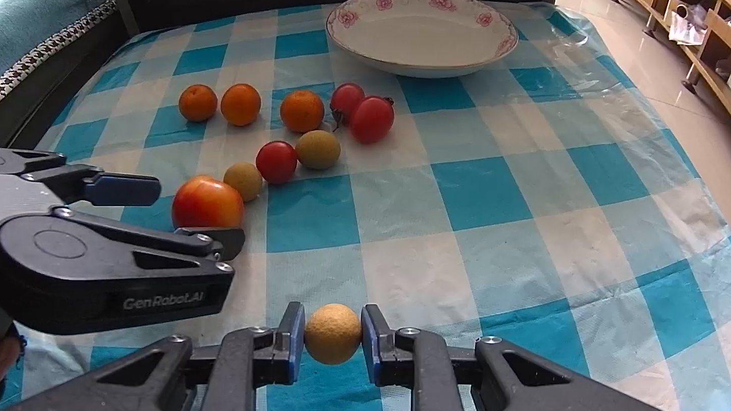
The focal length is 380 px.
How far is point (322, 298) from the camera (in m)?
0.203
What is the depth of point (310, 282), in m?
0.210
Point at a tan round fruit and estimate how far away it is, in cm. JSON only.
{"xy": [317, 148], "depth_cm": 24.5}
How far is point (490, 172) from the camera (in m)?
0.241
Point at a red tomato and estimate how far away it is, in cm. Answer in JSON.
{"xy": [373, 116], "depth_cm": 25.3}
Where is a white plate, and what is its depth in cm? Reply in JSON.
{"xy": [415, 32], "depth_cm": 34.4}
